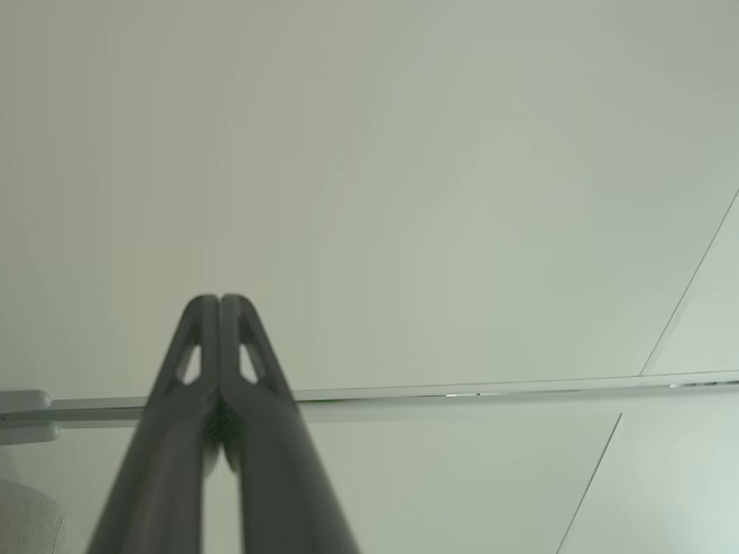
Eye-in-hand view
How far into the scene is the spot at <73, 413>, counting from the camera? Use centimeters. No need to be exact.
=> 84 centimeters
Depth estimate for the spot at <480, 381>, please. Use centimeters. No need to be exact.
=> 99 centimeters
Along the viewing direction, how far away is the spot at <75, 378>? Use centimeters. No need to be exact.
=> 80 centimeters
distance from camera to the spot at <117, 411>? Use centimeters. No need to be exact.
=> 86 centimeters
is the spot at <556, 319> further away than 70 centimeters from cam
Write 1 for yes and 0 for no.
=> 1
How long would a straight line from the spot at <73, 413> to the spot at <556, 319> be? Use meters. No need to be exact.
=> 0.80 meters
